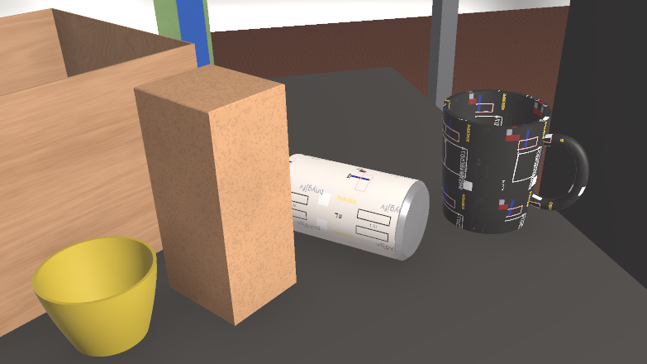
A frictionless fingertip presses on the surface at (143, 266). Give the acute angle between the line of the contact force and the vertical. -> Roughly 78 degrees.
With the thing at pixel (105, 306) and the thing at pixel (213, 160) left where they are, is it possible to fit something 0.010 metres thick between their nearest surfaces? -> Yes.
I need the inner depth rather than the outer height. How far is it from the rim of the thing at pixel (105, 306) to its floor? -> Roughly 0.051 metres.
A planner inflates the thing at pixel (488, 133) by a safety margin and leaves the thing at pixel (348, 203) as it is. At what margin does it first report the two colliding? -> Roughly 0.031 metres.
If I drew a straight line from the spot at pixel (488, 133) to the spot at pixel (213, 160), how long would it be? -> Roughly 0.227 metres.
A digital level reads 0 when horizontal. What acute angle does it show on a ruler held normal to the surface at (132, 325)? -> Roughly 15 degrees.
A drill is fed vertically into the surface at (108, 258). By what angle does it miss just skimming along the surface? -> Roughly 12 degrees.
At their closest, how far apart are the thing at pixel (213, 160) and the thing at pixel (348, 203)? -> Roughly 0.032 metres.
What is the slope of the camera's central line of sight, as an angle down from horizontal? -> Roughly 28 degrees.
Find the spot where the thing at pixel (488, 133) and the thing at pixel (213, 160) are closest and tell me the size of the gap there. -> Roughly 0.154 metres.
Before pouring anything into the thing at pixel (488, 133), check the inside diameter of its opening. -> Roughly 0.082 metres.
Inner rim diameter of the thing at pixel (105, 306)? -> Roughly 0.073 metres.
